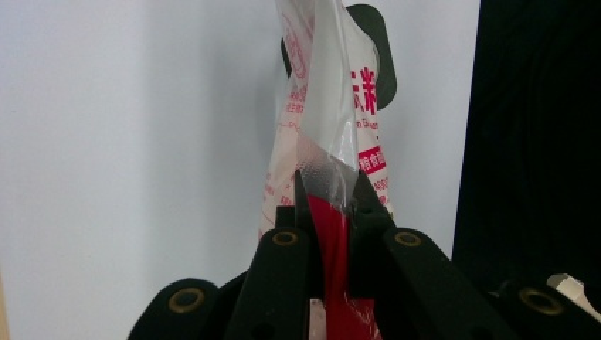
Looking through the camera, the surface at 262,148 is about 31.4 centimeters away.
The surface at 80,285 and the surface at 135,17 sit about 30.9 centimeters from each other.
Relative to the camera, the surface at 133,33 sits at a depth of 30.5 centimeters.
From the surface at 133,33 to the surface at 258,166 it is 18.2 centimeters.
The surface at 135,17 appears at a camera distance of 30.2 centimeters.
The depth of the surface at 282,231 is 7.8 centimeters.
